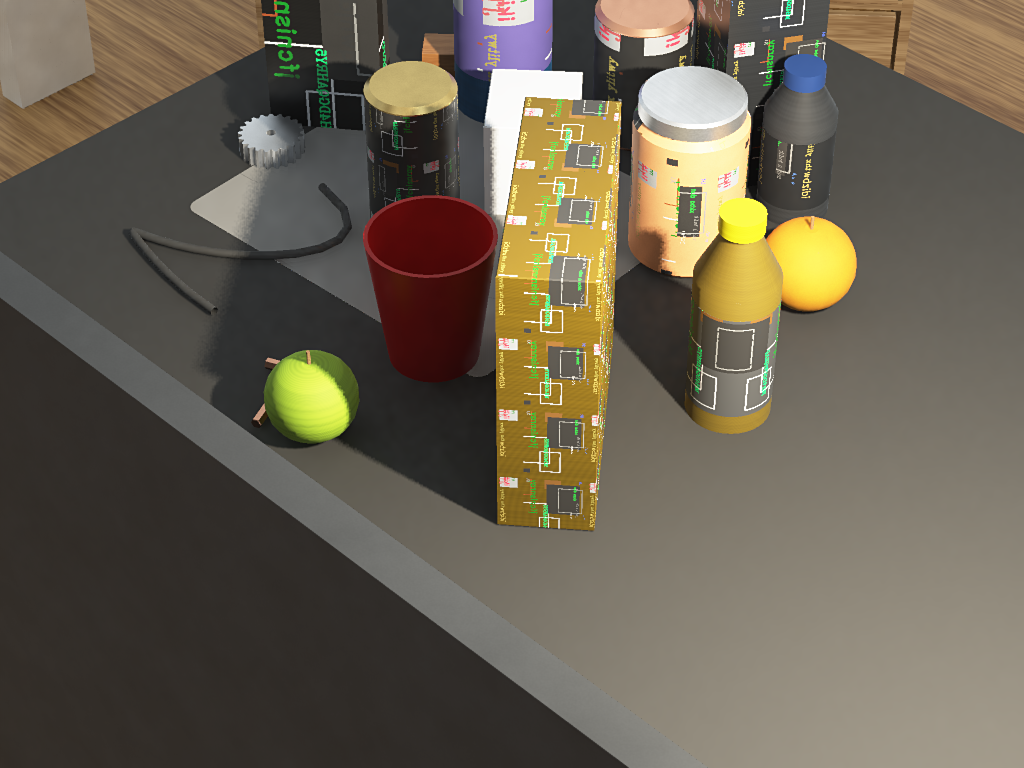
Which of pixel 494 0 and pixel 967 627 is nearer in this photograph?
pixel 967 627

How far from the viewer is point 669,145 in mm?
1550

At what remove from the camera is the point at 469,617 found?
874 millimetres

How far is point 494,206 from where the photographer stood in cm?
167.7

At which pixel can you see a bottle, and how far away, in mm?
[734,323], 1441 mm

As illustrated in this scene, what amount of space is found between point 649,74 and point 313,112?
0.27 m

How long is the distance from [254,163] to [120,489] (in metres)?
0.73

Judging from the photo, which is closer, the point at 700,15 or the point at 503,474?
the point at 503,474

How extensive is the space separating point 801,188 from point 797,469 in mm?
262

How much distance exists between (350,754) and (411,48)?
0.97 m

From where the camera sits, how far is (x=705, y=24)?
166.5 cm

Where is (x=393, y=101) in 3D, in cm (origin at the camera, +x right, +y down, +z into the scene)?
(-8.2, -19.6, 157.8)

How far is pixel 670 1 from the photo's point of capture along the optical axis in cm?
169.8

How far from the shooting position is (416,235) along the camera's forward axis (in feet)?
5.06

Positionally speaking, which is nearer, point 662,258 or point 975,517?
point 975,517

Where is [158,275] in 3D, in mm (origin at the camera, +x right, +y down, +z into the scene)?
(-253, -78, 1630)

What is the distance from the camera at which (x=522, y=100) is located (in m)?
1.66

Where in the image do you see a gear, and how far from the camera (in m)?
[271, 141], 1.725 m

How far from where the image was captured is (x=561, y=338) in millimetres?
1332
